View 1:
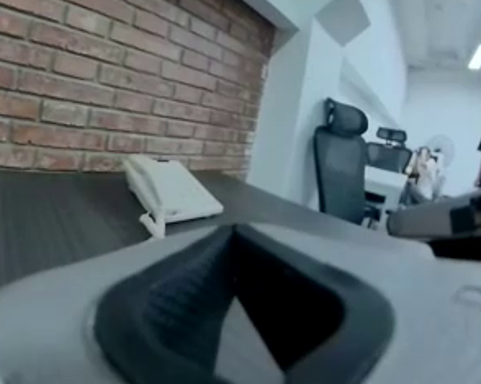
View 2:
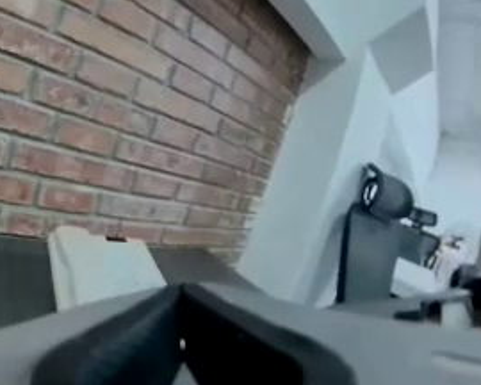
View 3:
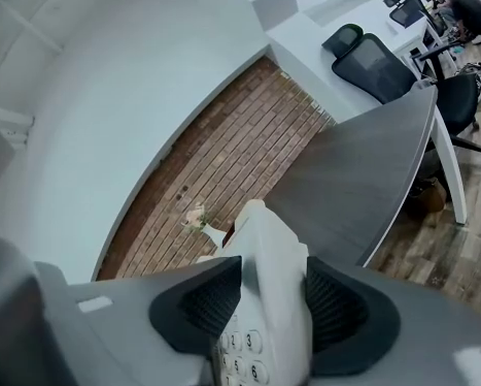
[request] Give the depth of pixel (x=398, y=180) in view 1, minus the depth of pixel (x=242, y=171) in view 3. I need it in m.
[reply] 0.66 m
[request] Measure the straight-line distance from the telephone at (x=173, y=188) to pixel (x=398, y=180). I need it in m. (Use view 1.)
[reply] 1.75 m
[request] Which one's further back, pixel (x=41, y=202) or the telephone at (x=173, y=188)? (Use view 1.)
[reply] the telephone at (x=173, y=188)
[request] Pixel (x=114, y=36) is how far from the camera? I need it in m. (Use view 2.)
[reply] 0.40 m
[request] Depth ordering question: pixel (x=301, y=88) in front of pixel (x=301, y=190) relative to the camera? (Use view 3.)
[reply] no
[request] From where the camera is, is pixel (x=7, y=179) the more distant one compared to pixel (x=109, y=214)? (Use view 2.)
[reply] no
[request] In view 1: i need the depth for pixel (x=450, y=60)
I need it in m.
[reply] 3.70 m
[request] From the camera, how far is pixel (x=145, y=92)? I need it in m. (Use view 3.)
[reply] 0.83 m
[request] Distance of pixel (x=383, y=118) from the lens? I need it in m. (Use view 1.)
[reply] 3.46 m
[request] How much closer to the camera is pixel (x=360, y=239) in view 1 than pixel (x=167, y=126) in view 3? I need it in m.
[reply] 0.23 m
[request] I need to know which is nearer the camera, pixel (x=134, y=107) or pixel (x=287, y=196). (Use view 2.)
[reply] pixel (x=134, y=107)
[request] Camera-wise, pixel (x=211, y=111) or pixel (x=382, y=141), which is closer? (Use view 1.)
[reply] pixel (x=211, y=111)
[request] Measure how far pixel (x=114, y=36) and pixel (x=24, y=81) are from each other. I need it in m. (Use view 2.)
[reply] 0.19 m
